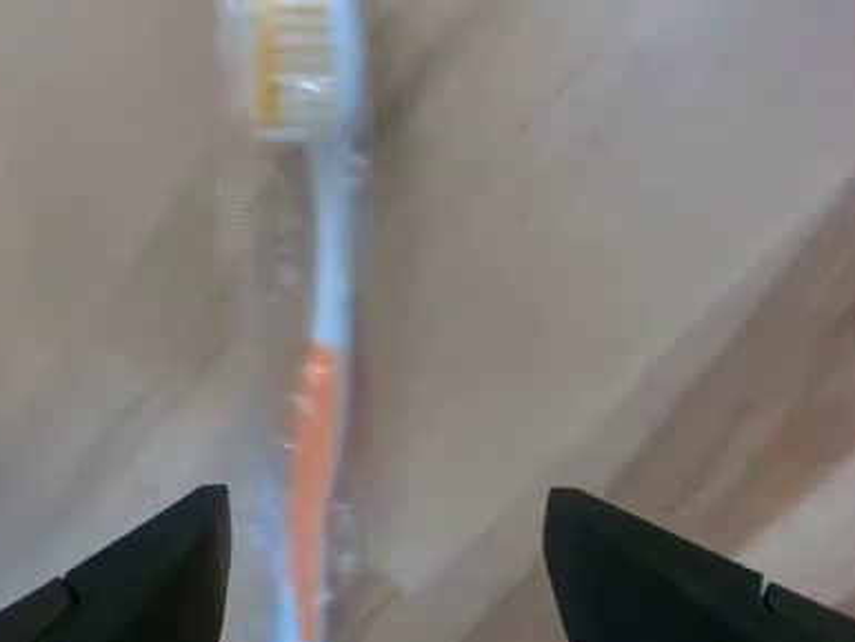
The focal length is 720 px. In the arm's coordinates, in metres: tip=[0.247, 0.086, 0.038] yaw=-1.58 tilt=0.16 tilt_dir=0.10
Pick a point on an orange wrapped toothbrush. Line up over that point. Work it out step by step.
Orange wrapped toothbrush: at (309, 423)
Where the gripper would land: (378, 465)
Offset right in the image ≈ -0.013 m
Offset up in the image ≈ 0.009 m
Image right, in the arm's axes = (cos(yaw), sin(yaw)) = (cos(-1.58), sin(-1.58)) = (-0.009, -1.000)
Image up, in the arm's axes = (-sin(yaw), cos(yaw)) = (1.000, -0.009)
Move = offset right * image right + offset up * image up = -0.013 * (-0.009, -1.000) + 0.009 * (1.000, -0.009) = (0.009, 0.013) m
New position = tip + move = (0.247, 0.086) + (0.009, 0.013) = (0.256, 0.099) m
Length of the move = sqrt(0.009^2 + 0.013^2) = 0.016 m
Already lined up (within 0.02 m)? 0.016 < 0.02, so yes
